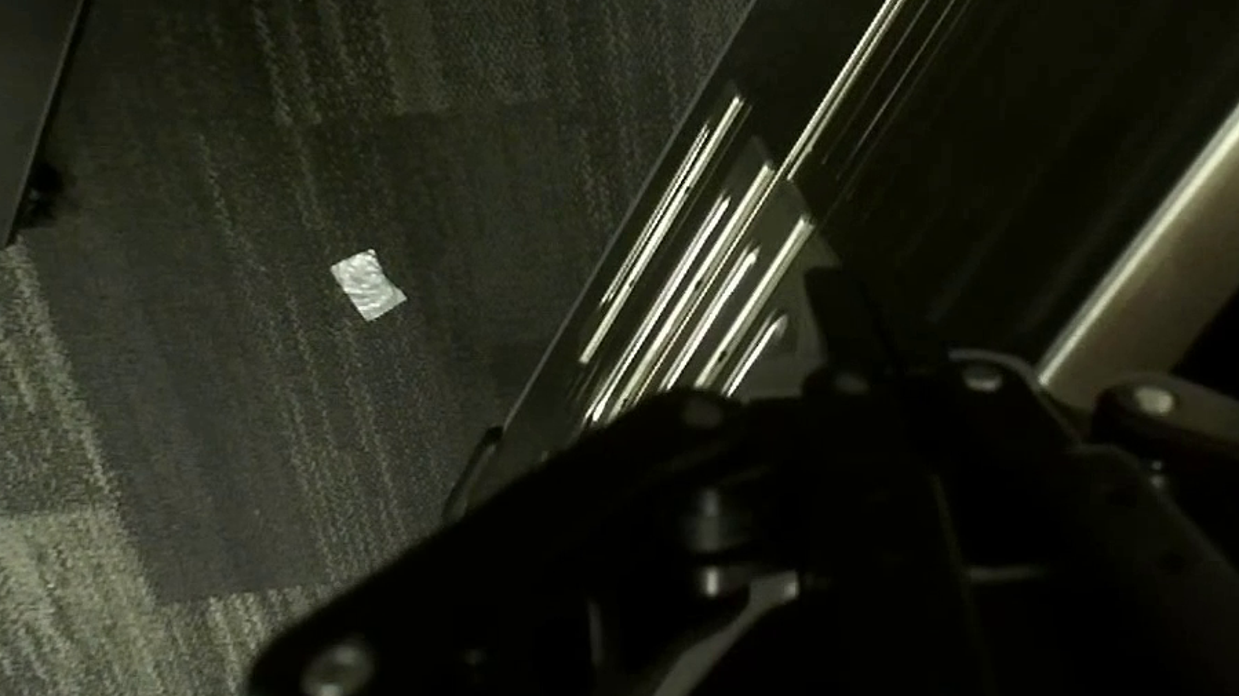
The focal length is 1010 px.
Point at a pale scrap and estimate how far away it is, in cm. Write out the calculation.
Location: (370, 284)
Edge pixels: (347, 257), (388, 313)
Size in the image = √((388 - 347)² + (313 - 257)²) = 69 px
True size ≈ 6.8 cm
Distance from the camera = focal length × true size / size in the image = 1010 × 6.8 / 69 = 99.5 cm
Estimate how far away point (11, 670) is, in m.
1.169
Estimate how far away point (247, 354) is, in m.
1.035
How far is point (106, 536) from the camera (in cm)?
110.9
